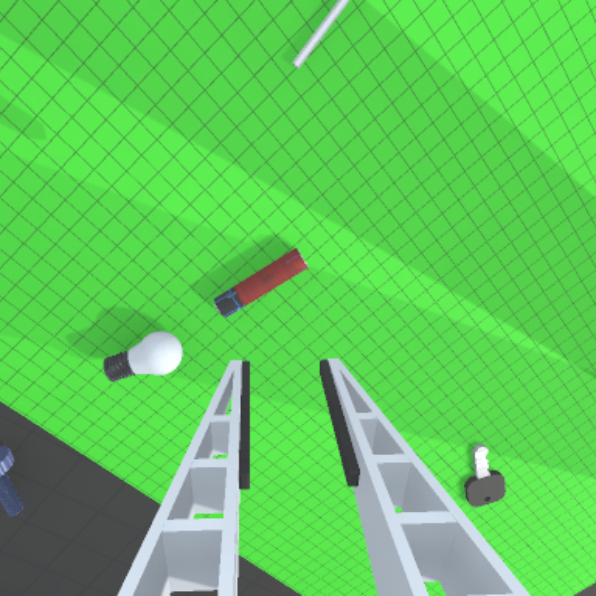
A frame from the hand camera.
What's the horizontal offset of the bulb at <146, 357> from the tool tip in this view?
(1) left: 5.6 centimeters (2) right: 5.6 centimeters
1
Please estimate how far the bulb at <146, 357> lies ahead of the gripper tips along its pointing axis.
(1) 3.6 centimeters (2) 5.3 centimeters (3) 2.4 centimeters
2
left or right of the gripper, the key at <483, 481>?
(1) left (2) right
2
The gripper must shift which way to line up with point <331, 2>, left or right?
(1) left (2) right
2
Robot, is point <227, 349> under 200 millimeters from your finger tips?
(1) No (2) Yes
2
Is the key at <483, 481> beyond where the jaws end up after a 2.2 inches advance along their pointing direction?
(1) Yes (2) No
1
